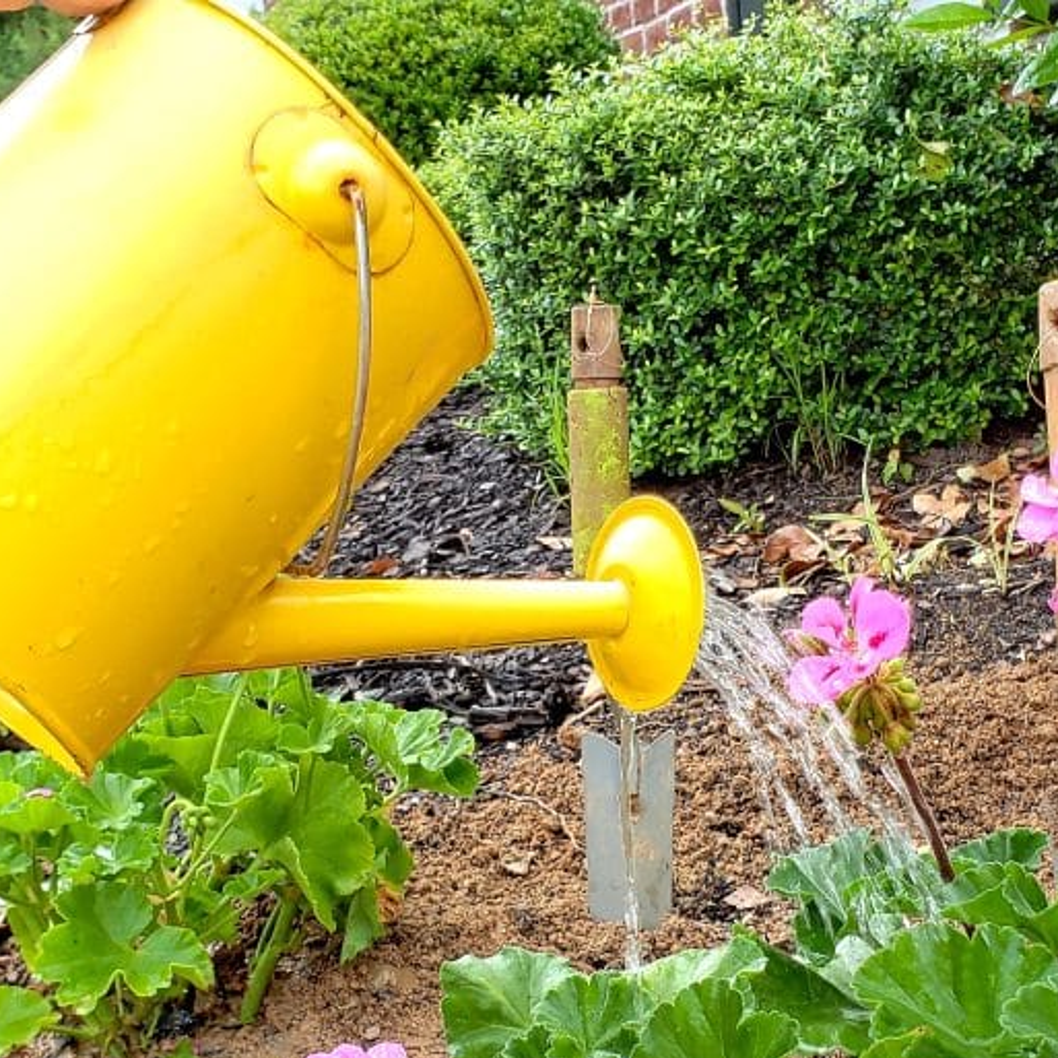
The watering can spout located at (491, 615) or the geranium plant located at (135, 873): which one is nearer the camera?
The nearer one is the watering can spout.
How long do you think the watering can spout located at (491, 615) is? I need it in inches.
Best guess, 6.2 inches.
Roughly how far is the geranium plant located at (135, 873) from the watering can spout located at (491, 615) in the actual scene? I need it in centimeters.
Looks like 27.1 centimeters.
